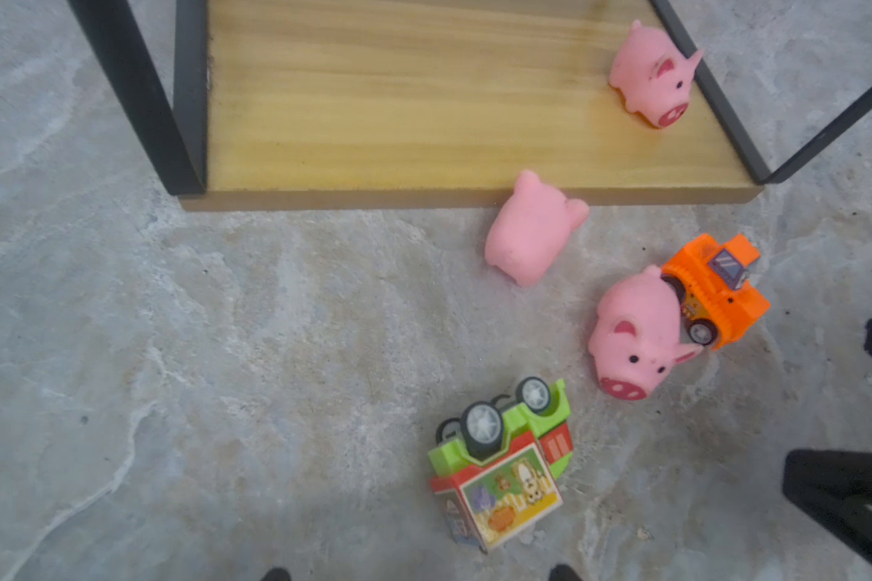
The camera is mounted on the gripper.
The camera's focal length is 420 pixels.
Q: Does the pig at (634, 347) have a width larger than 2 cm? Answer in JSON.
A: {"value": true}
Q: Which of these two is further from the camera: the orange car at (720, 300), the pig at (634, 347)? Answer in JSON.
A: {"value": "orange car"}
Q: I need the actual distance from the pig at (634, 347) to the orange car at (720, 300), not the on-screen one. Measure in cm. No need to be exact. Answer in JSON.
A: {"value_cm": 6}
